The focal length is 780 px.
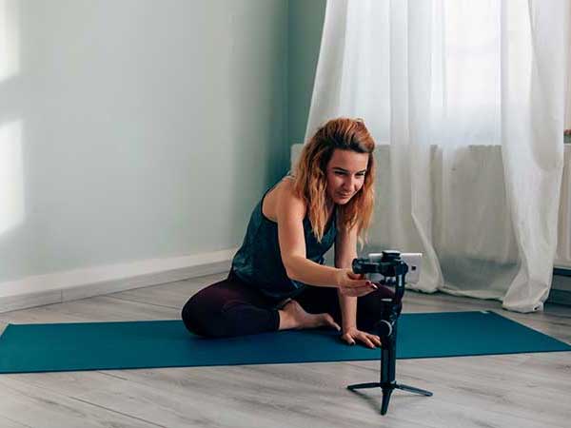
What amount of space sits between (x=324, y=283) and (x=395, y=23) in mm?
1736

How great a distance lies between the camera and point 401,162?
10.8ft

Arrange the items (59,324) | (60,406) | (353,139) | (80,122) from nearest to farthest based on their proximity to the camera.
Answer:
(60,406) → (353,139) → (59,324) → (80,122)

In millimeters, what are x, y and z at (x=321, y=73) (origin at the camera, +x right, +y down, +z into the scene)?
(161, -635, 3527)

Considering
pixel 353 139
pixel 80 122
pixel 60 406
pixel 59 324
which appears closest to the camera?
pixel 60 406

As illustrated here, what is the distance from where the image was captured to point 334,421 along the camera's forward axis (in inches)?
63.1

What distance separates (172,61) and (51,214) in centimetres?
88

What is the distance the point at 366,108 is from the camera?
11.4ft

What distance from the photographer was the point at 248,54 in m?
3.75

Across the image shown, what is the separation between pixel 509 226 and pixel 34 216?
1.80m

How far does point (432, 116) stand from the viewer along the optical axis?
10.7 ft

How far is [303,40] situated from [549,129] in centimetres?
150

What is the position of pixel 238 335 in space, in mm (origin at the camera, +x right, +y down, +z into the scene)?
(-141, 363, 2332)

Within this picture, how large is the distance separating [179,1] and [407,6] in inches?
38.6

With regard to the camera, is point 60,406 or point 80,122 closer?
point 60,406

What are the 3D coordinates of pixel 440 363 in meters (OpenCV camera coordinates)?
(0.41, 0.40, 2.09)

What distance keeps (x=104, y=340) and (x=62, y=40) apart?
123 centimetres

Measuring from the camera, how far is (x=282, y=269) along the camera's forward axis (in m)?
2.34

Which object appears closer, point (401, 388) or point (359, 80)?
point (401, 388)

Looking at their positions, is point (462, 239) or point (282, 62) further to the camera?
point (282, 62)

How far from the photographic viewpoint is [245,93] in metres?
3.74

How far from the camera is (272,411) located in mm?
1675

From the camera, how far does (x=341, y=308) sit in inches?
91.7
